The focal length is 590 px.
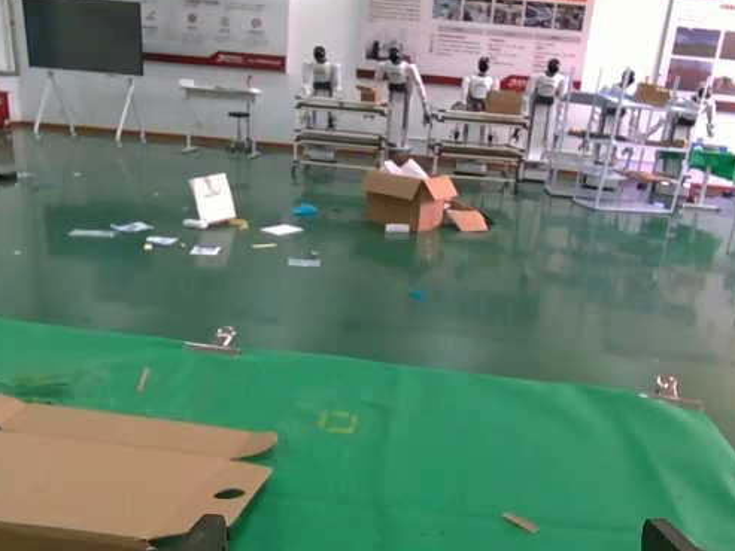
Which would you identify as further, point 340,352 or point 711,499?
point 340,352

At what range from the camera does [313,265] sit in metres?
3.621

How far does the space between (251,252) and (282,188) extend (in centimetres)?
162.8

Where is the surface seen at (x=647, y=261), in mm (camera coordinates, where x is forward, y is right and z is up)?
(4101, 2023, 102)

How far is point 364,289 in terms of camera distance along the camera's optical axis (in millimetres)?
3304

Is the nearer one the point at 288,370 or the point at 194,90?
the point at 288,370

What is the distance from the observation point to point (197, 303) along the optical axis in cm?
297.5

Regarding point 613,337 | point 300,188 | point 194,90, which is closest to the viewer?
point 613,337

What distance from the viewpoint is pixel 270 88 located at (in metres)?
5.937

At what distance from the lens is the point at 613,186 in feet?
18.209

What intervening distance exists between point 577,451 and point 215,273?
118.04 inches

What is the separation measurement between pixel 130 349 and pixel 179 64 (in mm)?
5860

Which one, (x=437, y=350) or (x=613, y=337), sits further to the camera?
(x=613, y=337)

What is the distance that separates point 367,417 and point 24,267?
315.9 cm

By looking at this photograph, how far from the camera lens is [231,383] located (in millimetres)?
700

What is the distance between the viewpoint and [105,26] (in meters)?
5.947

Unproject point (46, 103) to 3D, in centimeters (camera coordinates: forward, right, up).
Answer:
(623.8, -332.8, 179.2)

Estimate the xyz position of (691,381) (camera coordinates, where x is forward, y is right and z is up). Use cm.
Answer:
(250.7, 144.1, -47.5)

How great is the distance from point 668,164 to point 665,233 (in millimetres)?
990

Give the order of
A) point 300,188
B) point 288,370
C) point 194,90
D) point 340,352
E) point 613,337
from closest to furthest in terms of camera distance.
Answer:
1. point 288,370
2. point 340,352
3. point 613,337
4. point 300,188
5. point 194,90

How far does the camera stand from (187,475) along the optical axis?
19.66 inches

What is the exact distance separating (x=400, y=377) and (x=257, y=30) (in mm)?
5741

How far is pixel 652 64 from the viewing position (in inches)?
209.55
